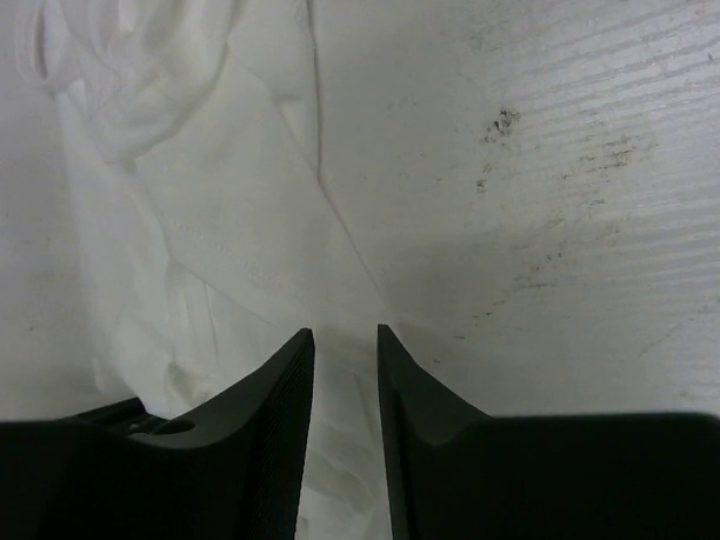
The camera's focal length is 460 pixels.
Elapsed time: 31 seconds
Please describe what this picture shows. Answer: The picture shows a crumpled white cloth lying on a pale, scuffed surface with faint grain lines, with the dark jaws of a gripper at the bottom edge.
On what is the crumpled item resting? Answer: The crumpled item is resting on a pale surface with dark scuff marks.
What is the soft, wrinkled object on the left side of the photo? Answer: It is a piece of white fabric, possibly a garment.
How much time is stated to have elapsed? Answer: The stated elapsed time is 31 seconds.
Is distance camera to the spot at pixel (551, 340) smaller than 6.4 centimeters? Reply YES or NO. Answer: NO.
